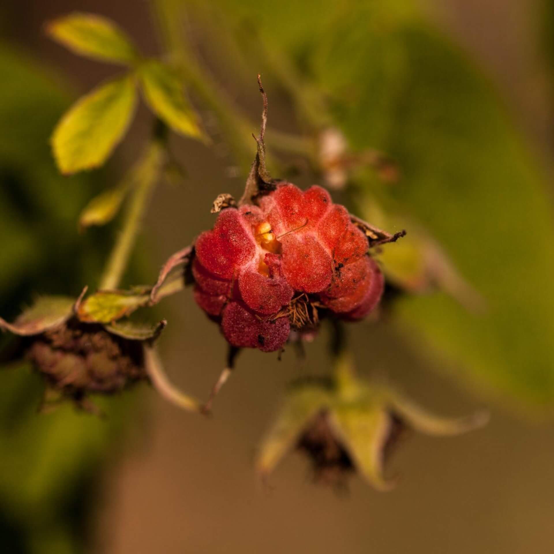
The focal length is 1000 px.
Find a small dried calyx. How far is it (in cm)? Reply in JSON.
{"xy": [87, 359], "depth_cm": 8.9}
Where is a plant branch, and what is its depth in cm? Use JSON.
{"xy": [133, 213], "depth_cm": 9.8}
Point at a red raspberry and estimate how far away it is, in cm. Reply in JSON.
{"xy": [284, 267], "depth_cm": 7.2}
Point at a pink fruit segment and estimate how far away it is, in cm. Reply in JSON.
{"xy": [225, 245], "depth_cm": 7.3}
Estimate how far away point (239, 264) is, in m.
0.073
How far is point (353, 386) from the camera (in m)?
0.113
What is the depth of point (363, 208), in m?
0.115
